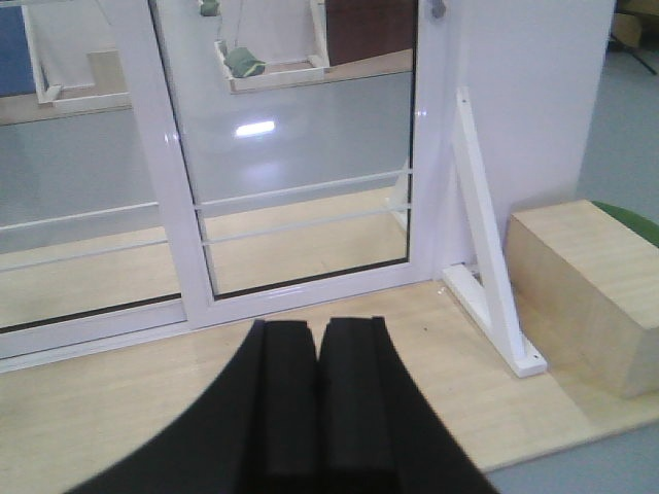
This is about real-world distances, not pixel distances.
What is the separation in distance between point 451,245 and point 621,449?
0.632 metres

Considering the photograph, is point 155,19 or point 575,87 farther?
point 575,87

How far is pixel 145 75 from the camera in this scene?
106.1cm

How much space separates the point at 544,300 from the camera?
53.03 inches

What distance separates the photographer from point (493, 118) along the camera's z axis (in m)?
1.313

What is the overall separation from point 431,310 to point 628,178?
118.9 centimetres

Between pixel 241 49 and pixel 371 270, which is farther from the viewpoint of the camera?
pixel 371 270

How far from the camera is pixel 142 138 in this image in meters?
1.121

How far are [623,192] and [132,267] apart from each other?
1.771 meters

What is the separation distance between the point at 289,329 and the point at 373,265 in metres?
1.362

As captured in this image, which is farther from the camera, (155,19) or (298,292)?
(298,292)

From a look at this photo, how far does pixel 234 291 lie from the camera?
1.398m

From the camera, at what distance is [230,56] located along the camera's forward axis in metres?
1.106

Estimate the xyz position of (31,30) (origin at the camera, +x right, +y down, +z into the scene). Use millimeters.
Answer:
(-557, -384, 995)

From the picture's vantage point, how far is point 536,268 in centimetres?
135.4

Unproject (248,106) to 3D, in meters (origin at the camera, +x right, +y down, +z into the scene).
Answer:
(-0.159, -0.277, 1.168)

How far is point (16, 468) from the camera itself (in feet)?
3.518

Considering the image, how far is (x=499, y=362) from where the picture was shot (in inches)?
48.50

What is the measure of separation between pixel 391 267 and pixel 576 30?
761 mm

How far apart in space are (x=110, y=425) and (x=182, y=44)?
0.850 metres

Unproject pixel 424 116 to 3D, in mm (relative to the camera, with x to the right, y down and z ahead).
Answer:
(266, -274, 1264)
